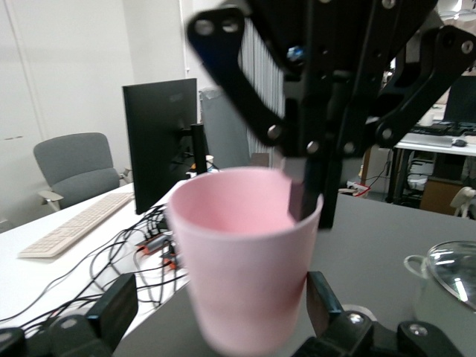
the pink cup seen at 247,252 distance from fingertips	0.06 m.
